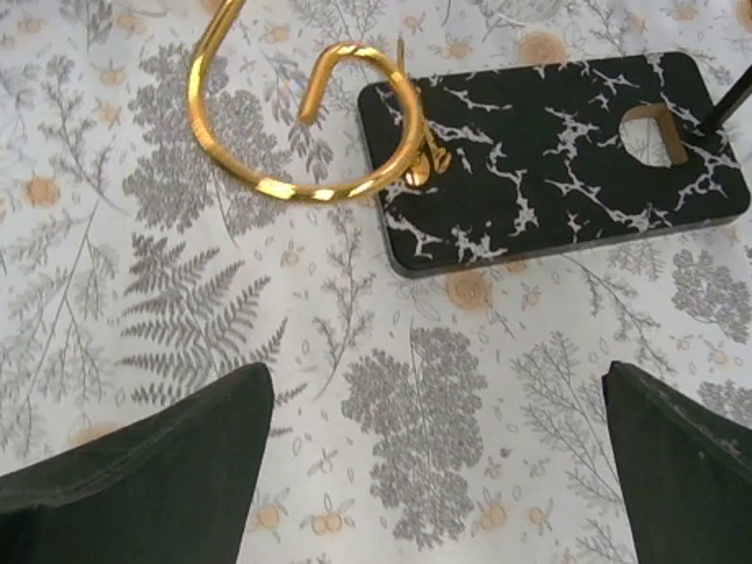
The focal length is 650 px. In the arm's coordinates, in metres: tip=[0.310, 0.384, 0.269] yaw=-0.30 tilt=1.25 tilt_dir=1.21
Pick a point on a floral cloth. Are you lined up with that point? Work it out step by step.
Floral cloth: pixel (436, 533)
Spot straight below the gripper: (370, 478)
Offset right in the image ≈ 0.040 m
Offset up in the image ≈ -0.031 m
Image right, in the arm's axes = (cos(yaw), sin(yaw)) = (cos(-0.30), sin(-0.30)) = (0.955, -0.296)
Image up, in the arm's axes = (-sin(yaw), cos(yaw)) = (0.296, 0.955)
Move = offset right × image right + offset up × image up = 0.040 × (0.955, -0.296) + (-0.031) × (0.296, 0.955) = (0.029, -0.041) m
New position = tip + move = (0.310, 0.384) + (0.029, -0.041) = (0.339, 0.343) m
Distance to move = √(0.029² + (-0.041)²) = 0.050 m
Lined up (within 0.02 m)? 0.050 ≥ 0.02, so no
